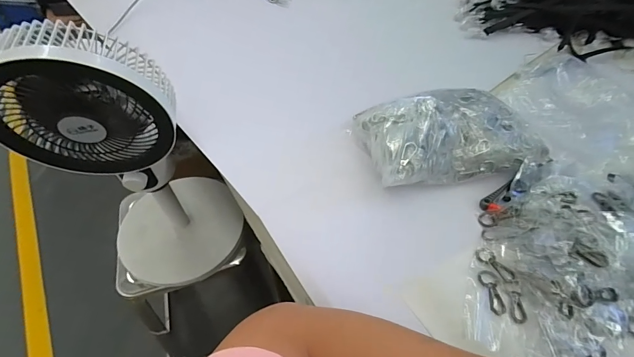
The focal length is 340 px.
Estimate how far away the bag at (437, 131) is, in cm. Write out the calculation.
Opposite edges: (353, 118), (547, 157)
True size: about 28.4 cm
Apparent size = sqrt((547 - 353)^2 + (157 - 118)^2) = 198 px
Distance = focal length * true size / apparent size = 340 * 28.4 / 198 = 48.8 cm
